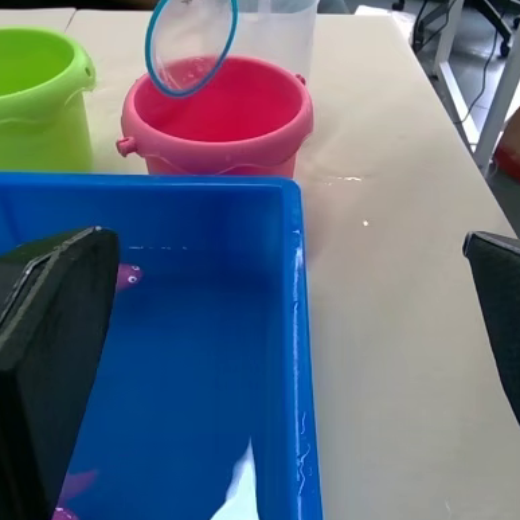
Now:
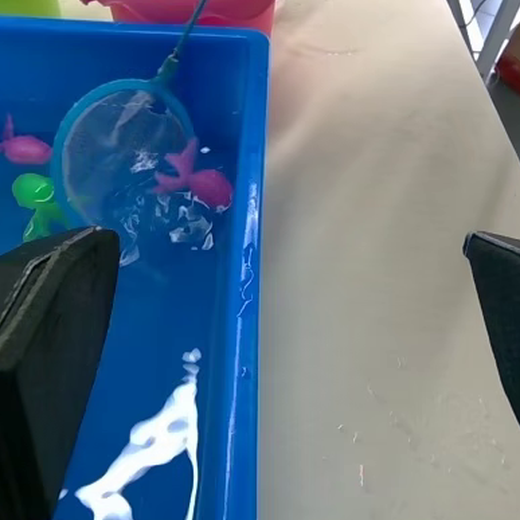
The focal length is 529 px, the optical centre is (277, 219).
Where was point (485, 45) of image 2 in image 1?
[481, 136]
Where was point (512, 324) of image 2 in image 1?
on the gripper
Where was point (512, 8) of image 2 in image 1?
[504, 102]
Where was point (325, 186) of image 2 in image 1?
[357, 318]
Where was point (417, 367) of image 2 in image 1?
[471, 519]
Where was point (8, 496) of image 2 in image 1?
on the gripper
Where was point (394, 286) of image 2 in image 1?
[437, 426]
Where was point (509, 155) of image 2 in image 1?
out of view
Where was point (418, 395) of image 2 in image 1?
out of view
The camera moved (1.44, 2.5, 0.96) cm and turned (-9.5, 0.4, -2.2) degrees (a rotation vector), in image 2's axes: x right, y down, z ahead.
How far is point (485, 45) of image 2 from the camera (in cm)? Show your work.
In image 1: (481, 136)
Lens distortion: small
Without the rotation = (481, 136) rotated by (9.5, -0.4, 2.2) degrees = (490, 52)
Parallax in y = 52 - 45 = 7 px, too small to triangulate
Depth by eye ≈ 138.5 cm
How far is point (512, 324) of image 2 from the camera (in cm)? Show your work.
In image 1: it moves with the camera, so can't triangulate
Depth by eye ≈ 8.5 cm
